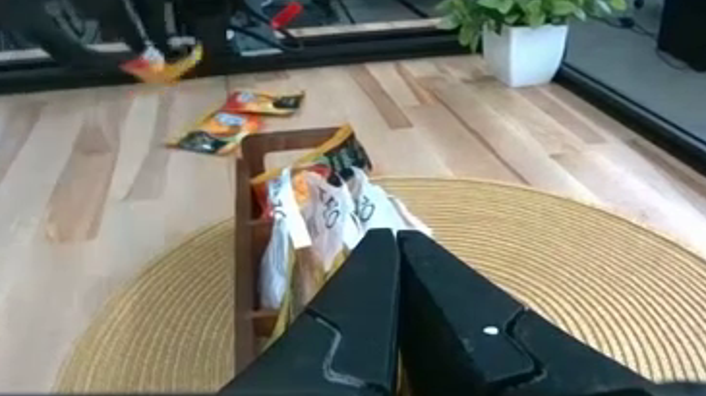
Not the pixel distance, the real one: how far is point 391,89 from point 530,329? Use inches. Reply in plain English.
The segment joining point 391,89 and point 530,329 has a length of 24.3 in.
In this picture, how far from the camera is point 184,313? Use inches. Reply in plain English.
Measured from the camera, point 184,313 is 13.7 in away.
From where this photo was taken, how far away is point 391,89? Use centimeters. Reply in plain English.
Point 391,89 lies at roughly 67.4 cm from the camera.
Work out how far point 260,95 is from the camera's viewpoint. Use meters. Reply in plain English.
Measured from the camera, point 260,95 is 0.655 m away.
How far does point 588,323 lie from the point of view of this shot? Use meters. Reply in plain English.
The z-distance from the camera to point 588,323 is 0.332 m.
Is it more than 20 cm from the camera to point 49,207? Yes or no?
yes
